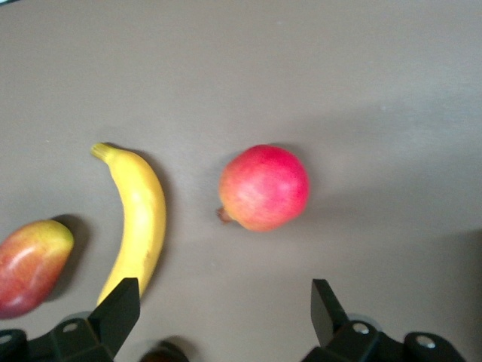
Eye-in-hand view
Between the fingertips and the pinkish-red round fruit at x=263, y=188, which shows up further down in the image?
In the image, the fingertips appear further down.
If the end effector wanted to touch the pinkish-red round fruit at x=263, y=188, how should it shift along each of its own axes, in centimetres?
It's 2.6 cm to the right, 5.3 cm up and 6.8 cm forward in the gripper's frame.
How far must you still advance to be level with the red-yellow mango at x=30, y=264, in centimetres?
It's 11.4 cm.
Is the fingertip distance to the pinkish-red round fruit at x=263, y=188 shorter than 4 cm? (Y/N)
N.
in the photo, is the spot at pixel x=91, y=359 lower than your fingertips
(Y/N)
Y.
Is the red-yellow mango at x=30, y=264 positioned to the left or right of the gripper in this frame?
Left.
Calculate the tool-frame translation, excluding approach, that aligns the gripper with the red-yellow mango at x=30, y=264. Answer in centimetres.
Aligning the claw with the red-yellow mango at x=30, y=264 in the gripper's own frame takes 19.6 cm to the left and 2.5 cm down.
